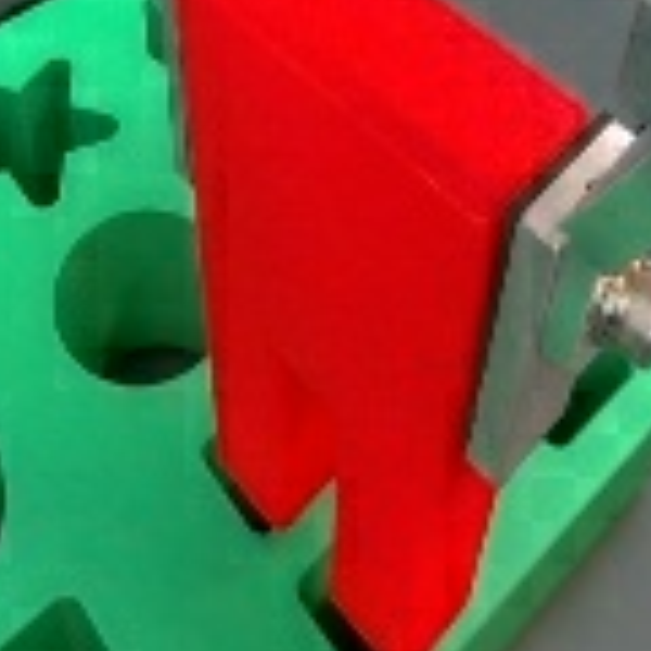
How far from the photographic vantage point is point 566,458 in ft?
0.76

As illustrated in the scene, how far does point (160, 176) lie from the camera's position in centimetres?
27.5

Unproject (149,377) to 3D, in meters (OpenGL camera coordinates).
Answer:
(-0.062, -0.014, -0.297)

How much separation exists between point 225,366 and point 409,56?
0.07m

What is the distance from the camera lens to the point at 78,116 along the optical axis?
0.951 ft

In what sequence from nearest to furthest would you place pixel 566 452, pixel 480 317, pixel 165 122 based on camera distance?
pixel 480 317
pixel 566 452
pixel 165 122

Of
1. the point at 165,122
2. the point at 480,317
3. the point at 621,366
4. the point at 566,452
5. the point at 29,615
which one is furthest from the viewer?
the point at 165,122

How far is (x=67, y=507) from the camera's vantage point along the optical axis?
0.698 ft

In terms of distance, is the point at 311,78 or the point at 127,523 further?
the point at 127,523

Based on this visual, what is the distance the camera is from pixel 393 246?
123 mm

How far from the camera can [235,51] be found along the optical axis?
0.13 meters

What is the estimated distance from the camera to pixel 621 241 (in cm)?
10.2

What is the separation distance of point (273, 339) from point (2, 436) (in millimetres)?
100

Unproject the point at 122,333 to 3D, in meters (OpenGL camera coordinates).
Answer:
(-0.070, -0.002, -0.293)

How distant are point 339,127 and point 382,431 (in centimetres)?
4.2

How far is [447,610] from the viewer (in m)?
0.17

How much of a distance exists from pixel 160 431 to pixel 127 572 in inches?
1.28

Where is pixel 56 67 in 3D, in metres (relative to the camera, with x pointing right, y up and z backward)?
(-0.094, 0.067, -0.302)

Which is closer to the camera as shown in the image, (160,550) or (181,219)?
(160,550)

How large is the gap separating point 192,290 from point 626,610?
161mm

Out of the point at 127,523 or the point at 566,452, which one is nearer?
the point at 127,523

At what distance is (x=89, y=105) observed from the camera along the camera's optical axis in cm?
28.9
